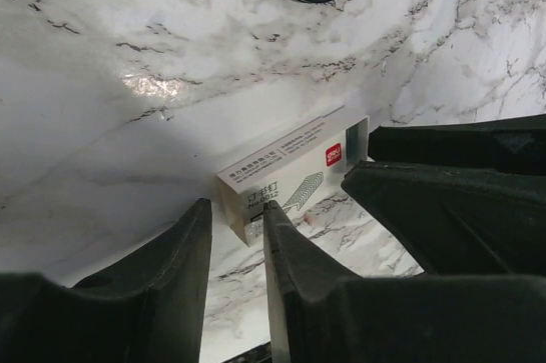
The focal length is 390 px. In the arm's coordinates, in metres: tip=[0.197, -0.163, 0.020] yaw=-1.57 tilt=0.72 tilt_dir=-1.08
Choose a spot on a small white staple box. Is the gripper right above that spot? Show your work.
Small white staple box: at (299, 169)
Where the gripper would land: (237, 208)
Gap right in the picture ≈ 0.025 m
Gap up in the picture ≈ 0.010 m
Picture right, in the arm's axes = (cos(yaw), sin(yaw)) = (cos(-1.57), sin(-1.57)) = (0.001, -1.000)
Picture up, in the arm's axes = (-sin(yaw), cos(yaw)) = (1.000, 0.001)
Move = gap right × picture right + gap up × picture up = 0.025 × (0.001, -1.000) + 0.010 × (1.000, 0.001) = (0.010, -0.025) m
New position = tip + move = (0.197, -0.163) + (0.010, -0.025) = (0.207, -0.188) m
Length of the move = √(0.010² + (-0.025)²) = 0.027 m
Lined up (within 0.02 m)? 0.027 ≥ 0.02, so no
